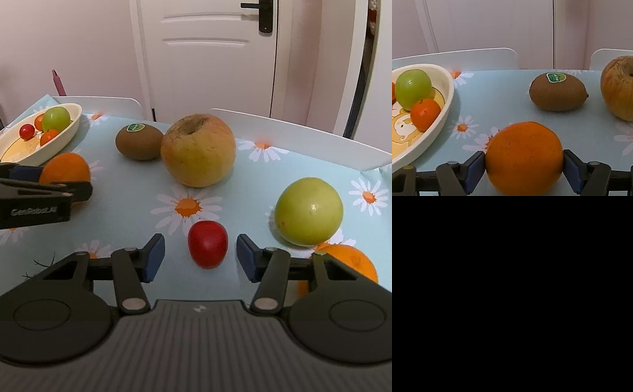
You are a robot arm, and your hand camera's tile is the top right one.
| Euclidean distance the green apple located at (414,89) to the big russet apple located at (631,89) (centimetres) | 24.1 |
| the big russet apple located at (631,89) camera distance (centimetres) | 17.0 |
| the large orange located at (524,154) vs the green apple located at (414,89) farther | green apple |
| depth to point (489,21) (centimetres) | 112.4 |
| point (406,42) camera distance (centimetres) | 103.5 |
